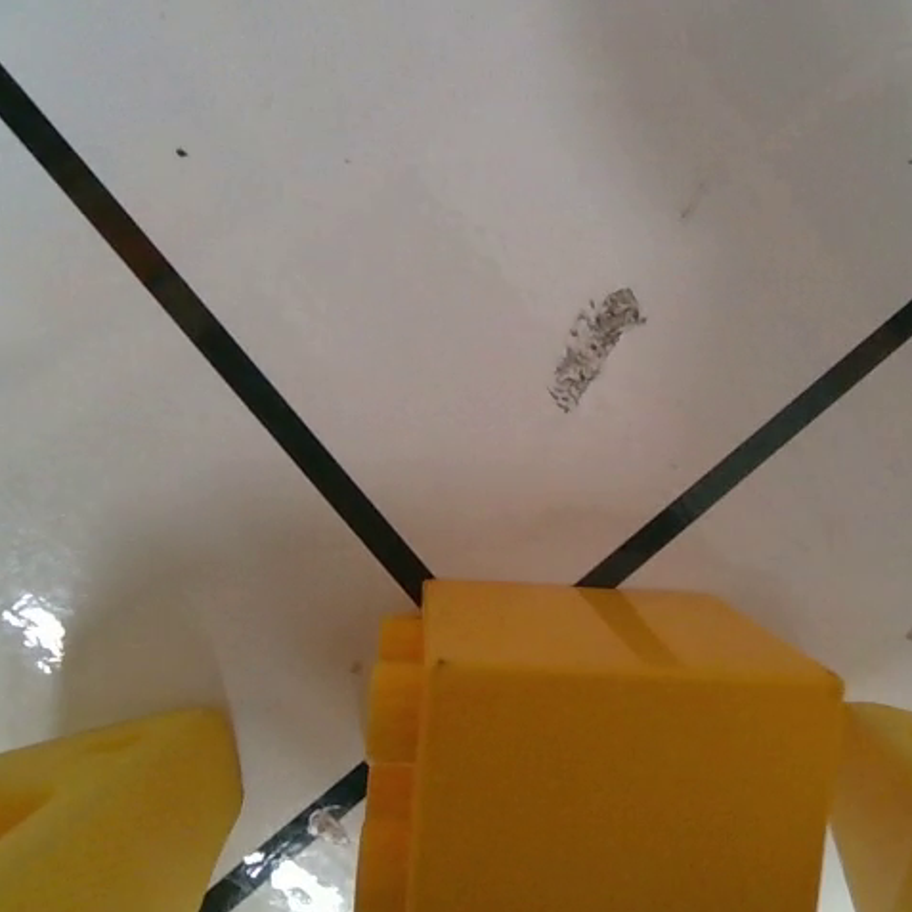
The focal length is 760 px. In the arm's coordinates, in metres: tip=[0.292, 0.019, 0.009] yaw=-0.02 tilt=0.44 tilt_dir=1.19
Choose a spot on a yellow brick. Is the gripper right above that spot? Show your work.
Yellow brick: at (603, 765)
Spot straight below the gripper: (523, 738)
Gap right in the picture: about 0.002 m
Gap up in the picture: about 0.010 m (as if seen from straight overhead; perspective puts the point's pixel below the landing spot)
Picture right, in the arm's axes = (cos(yaw), sin(yaw)) = (cos(-0.02), sin(-0.02)) = (1.000, -0.020)
Picture up, in the arm's axes = (-sin(yaw), cos(yaw)) = (0.020, 1.000)
Move = gap right * picture right + gap up * picture up = 0.002 * (1.000, -0.020) + 0.010 * (0.020, 1.000) = (0.002, 0.010) m
Target = tip + move = (0.292, 0.019) + (0.002, 0.010) = (0.294, 0.029) m
Distance to move = sqrt(0.002^2 + 0.010^2) = 0.010 m
Lined up (within 0.02 m)? 0.010 < 0.02, so yes
